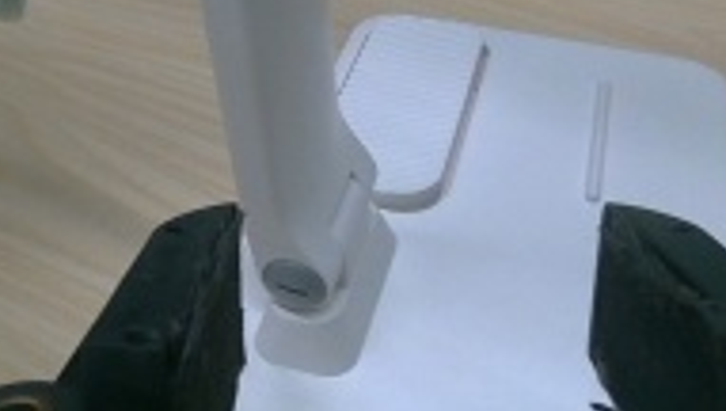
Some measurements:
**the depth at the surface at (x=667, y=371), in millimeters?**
In this image, the depth of the surface at (x=667, y=371) is roughly 82 millimeters.

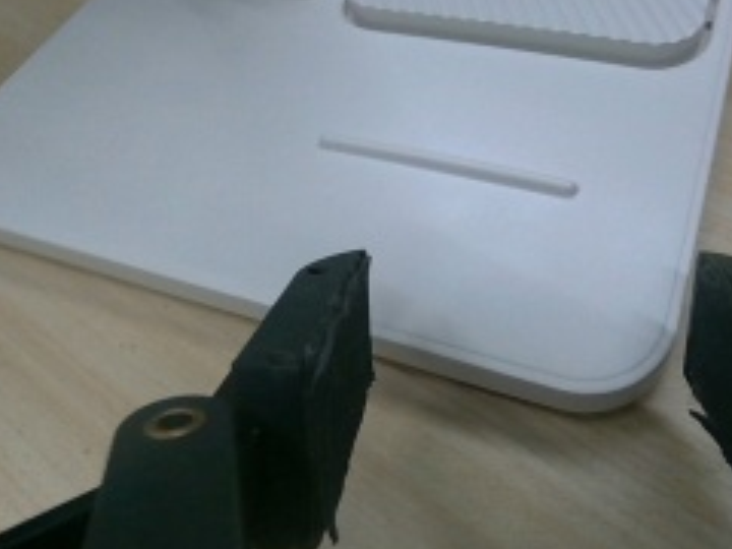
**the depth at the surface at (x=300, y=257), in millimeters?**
In this image, the depth of the surface at (x=300, y=257) is roughly 120 millimeters.

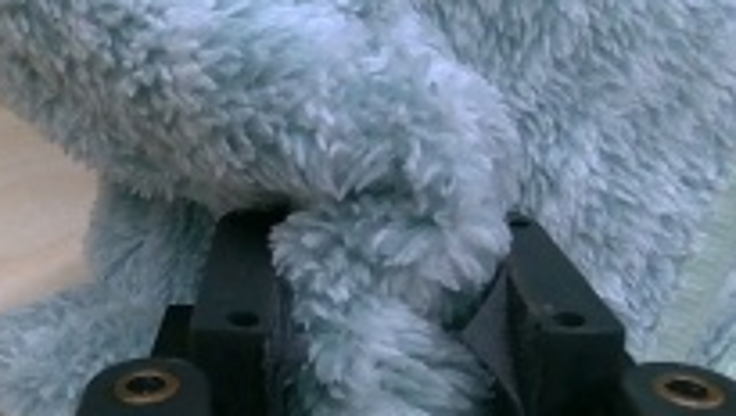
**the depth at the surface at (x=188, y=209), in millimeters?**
In this image, the depth of the surface at (x=188, y=209) is roughly 96 millimeters.

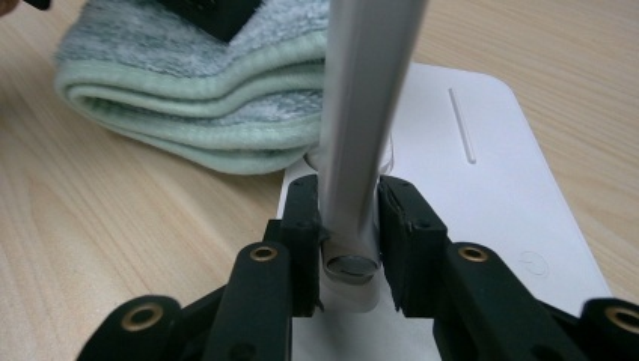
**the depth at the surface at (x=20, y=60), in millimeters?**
In this image, the depth of the surface at (x=20, y=60) is roughly 198 millimeters.

